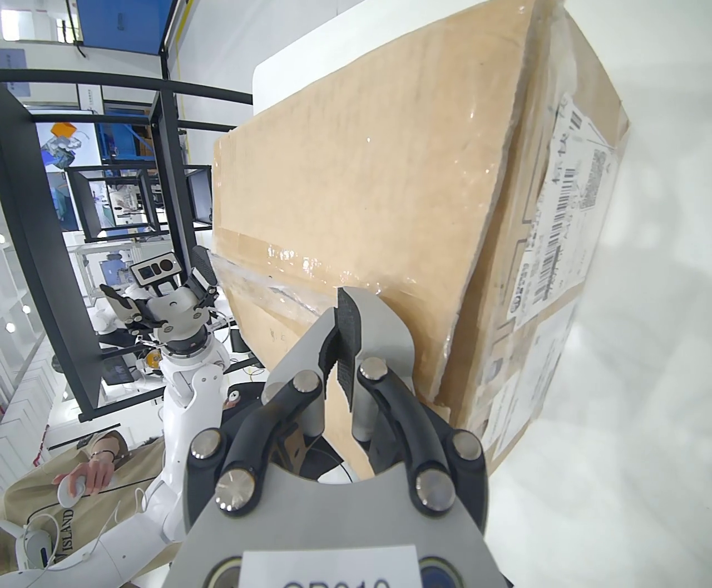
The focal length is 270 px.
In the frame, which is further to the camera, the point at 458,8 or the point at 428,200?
the point at 458,8

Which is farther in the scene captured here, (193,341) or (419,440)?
(193,341)

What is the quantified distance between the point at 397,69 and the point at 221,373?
1.618ft

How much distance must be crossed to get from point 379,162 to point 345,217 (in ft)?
0.096

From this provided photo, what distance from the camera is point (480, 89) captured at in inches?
2.77

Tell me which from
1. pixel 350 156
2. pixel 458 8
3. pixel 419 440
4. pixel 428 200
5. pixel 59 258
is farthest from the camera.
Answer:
pixel 59 258

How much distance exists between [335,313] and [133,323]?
325 millimetres

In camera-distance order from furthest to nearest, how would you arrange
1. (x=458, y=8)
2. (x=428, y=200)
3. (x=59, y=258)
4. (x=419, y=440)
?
(x=59, y=258) > (x=458, y=8) > (x=428, y=200) > (x=419, y=440)

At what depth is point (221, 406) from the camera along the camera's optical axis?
1.549 ft

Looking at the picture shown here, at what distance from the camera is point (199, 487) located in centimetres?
5.8

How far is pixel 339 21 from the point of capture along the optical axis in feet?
1.031

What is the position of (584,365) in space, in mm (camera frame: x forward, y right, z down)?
(197, 182, 57)

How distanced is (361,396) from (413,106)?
9.5 centimetres

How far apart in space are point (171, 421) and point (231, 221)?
41.3 centimetres

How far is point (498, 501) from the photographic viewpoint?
28.3 centimetres

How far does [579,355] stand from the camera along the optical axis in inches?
7.82

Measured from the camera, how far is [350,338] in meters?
0.097

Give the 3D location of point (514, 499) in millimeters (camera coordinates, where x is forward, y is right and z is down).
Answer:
(268, 174, 217)

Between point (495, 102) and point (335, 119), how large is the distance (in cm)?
7.5

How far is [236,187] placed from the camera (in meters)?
0.224

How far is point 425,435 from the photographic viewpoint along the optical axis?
64mm

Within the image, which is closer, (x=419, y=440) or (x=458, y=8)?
(x=419, y=440)

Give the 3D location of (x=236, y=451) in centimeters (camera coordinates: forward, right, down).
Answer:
(6.1, -2.6, 3.7)
